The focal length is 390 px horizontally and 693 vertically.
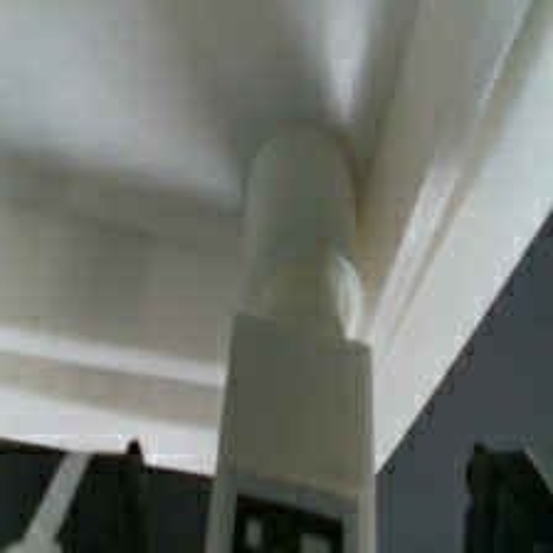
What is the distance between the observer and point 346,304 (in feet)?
0.33

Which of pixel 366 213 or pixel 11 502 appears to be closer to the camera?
pixel 366 213

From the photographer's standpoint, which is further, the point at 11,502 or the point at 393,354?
the point at 11,502

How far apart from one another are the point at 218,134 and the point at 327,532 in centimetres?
6.6

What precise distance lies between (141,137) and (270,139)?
0.117 ft

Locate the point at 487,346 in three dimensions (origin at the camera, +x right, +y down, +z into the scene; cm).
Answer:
(8.7, 1.8, 16.4)

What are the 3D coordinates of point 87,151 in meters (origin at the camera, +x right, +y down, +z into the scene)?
(-0.054, -0.019, 0.110)

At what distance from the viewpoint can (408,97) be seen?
0.320 feet

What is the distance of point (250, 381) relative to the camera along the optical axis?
0.264 feet

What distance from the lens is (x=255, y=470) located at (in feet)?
0.25

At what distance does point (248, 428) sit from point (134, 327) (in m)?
0.05

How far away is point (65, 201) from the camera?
11.8 cm

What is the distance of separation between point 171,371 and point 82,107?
0.155 ft

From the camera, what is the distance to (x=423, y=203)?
3.45 inches

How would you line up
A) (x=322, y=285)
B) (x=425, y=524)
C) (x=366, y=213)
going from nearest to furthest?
(x=322, y=285) → (x=366, y=213) → (x=425, y=524)

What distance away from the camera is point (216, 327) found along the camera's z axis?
119 mm

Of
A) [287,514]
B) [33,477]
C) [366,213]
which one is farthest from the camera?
[33,477]

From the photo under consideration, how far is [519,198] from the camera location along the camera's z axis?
85mm

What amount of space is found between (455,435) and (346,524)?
14.8 centimetres

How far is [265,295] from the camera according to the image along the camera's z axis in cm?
9.5

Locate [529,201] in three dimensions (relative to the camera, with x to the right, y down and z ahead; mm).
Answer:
(54, -9, 85)

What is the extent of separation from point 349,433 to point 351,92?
0.05 meters

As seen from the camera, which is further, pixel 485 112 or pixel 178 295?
pixel 178 295
